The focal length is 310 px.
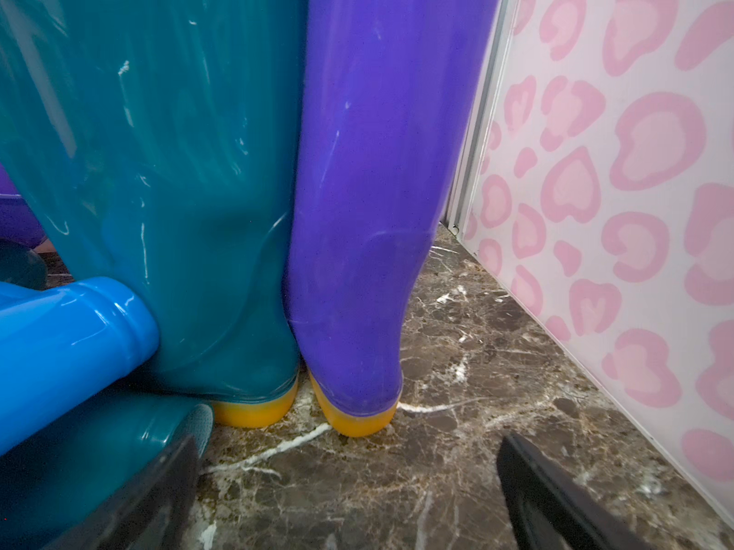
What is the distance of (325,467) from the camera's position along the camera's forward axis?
199 mm

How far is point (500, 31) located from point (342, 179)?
0.42 m

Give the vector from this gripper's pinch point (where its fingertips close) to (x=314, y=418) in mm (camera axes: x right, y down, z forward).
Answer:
(-33, 48, 129)

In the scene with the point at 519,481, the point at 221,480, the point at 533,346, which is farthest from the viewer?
the point at 533,346

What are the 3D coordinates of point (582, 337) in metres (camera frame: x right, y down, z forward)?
(0.233, 0.063, 0.352)

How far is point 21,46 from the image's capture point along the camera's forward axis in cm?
9.4

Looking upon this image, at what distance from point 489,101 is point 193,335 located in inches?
18.03

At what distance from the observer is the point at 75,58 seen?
0.09m

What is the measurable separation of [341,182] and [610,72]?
32.9 cm

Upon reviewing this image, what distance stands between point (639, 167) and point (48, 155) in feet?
1.32

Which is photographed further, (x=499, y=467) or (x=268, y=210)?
(x=268, y=210)

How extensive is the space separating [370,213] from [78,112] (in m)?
0.11

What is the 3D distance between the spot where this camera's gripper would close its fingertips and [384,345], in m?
0.08

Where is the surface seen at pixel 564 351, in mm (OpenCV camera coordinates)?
(178, 65, 295)

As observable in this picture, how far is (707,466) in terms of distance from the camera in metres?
0.26

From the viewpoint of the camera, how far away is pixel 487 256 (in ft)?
1.62

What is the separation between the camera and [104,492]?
0.470 ft

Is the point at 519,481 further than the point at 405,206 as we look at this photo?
No

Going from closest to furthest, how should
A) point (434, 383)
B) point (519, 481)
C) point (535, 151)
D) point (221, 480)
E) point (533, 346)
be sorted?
point (519, 481) < point (221, 480) < point (434, 383) < point (533, 346) < point (535, 151)

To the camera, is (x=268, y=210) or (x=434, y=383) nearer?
(x=268, y=210)

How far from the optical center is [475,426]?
231 mm

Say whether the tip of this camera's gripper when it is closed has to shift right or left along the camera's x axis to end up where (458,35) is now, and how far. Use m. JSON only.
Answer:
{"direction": "right", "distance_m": 0.032}

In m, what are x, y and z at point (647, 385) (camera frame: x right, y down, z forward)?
(0.252, 0.093, 0.296)

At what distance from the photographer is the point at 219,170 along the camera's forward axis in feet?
0.38

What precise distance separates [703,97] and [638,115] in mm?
42

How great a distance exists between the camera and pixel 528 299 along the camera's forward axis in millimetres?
422

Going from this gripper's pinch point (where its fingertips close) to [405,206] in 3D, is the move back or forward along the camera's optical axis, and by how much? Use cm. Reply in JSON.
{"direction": "forward", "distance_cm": 2.1}
